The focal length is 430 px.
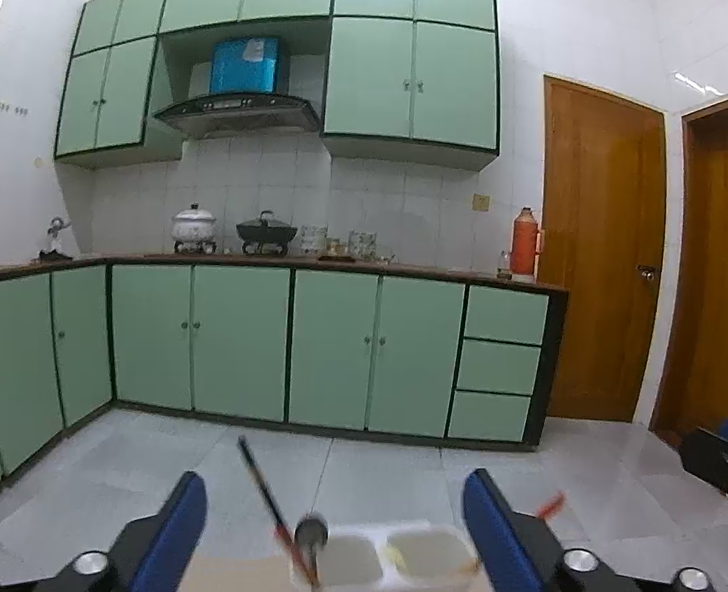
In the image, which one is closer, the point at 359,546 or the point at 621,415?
the point at 359,546

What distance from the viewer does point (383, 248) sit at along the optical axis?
230.2cm

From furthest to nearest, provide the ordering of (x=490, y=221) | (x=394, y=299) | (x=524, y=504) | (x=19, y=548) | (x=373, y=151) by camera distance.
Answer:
(x=490, y=221)
(x=373, y=151)
(x=394, y=299)
(x=524, y=504)
(x=19, y=548)

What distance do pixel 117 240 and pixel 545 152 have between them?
258.6cm

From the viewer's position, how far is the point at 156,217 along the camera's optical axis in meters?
2.33

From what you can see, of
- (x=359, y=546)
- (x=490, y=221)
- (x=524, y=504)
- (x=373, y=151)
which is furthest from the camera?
(x=490, y=221)

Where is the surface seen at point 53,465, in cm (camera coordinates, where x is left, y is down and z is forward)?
(123.1, 62.8, 127.1)

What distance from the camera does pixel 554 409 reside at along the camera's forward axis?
236.5 cm

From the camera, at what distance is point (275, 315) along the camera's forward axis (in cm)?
182.2

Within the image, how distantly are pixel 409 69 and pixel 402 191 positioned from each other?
69.2 cm

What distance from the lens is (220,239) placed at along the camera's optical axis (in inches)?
91.63

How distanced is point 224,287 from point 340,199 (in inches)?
32.50

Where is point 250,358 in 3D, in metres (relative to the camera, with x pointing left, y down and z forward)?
(0.504, 0.273, 1.853)

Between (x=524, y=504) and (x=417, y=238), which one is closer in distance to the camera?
(x=524, y=504)

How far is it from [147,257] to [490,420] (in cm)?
177.6

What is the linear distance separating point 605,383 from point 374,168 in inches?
73.82

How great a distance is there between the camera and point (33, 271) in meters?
1.28

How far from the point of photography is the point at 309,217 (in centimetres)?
230.0

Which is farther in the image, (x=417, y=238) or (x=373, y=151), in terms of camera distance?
(x=417, y=238)

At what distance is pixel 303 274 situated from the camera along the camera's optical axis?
179.5 cm

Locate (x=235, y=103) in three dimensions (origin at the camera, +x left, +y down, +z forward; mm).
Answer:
(574, -916, 1803)

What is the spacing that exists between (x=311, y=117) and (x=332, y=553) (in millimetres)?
2008

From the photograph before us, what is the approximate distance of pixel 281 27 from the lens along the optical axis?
183.4 cm
